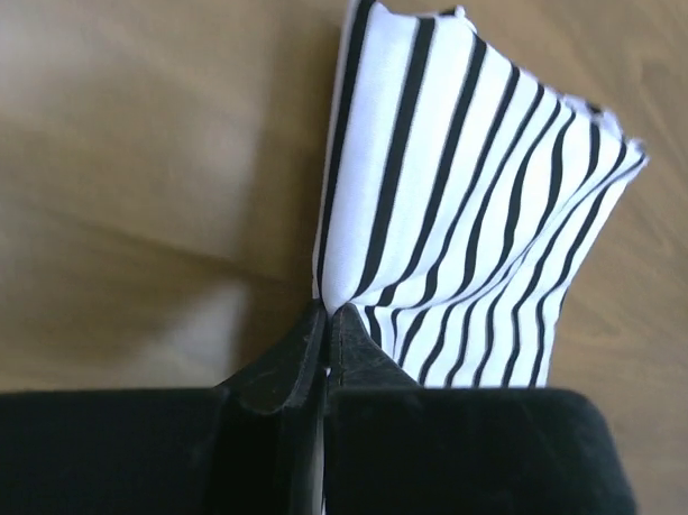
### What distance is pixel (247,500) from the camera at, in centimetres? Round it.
~5 centimetres

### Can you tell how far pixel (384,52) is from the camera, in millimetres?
~138 millimetres

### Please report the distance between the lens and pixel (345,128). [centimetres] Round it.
~14 centimetres

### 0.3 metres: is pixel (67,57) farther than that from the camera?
nope

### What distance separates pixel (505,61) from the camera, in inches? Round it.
~6 inches

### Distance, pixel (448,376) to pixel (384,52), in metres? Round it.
~0.15 metres

